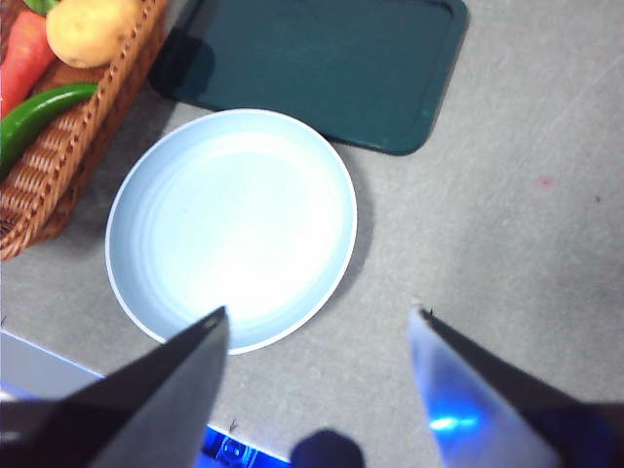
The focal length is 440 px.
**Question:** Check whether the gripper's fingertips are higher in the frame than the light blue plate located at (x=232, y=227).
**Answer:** No

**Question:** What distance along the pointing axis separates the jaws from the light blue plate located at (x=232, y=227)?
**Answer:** ~231 mm

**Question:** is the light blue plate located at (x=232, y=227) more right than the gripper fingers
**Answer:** No

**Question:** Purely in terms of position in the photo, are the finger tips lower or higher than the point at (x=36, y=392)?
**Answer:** Higher

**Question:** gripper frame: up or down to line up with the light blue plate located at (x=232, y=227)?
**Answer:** Down

